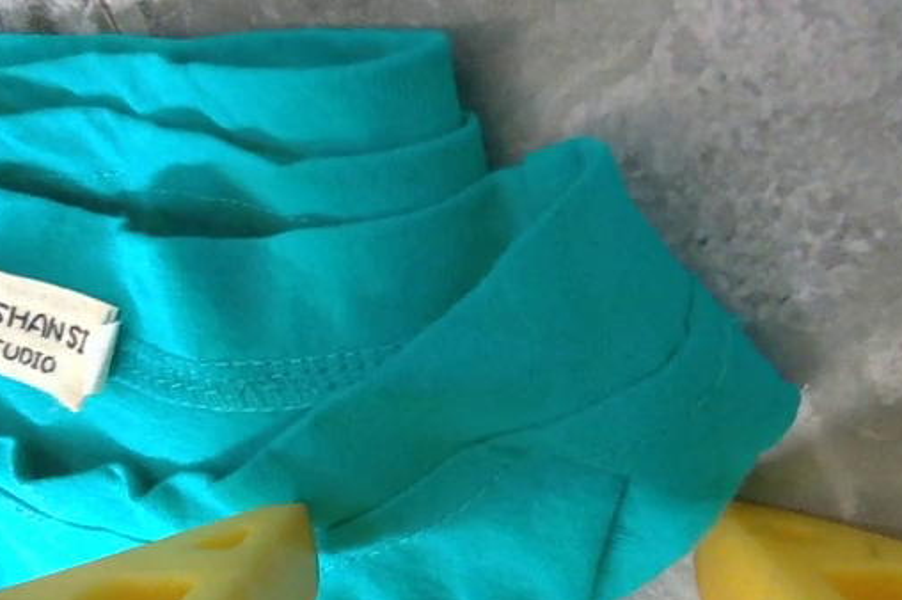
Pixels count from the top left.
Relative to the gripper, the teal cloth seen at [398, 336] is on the left.
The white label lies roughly 8cm from the fingertips.
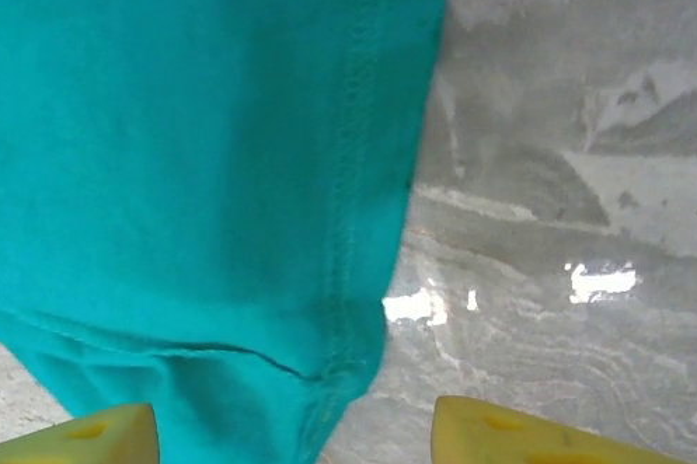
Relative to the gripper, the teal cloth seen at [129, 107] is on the left.
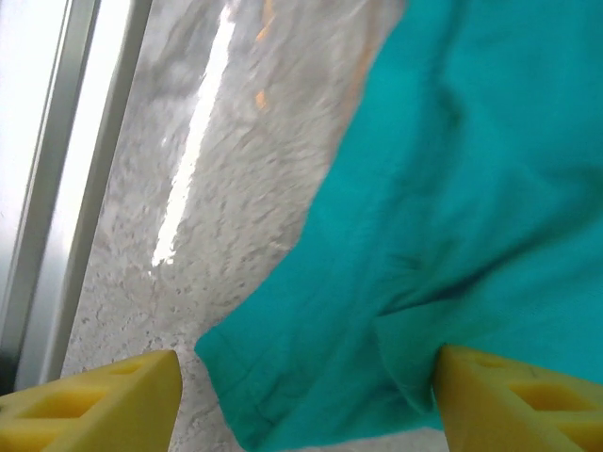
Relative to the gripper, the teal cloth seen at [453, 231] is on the right.
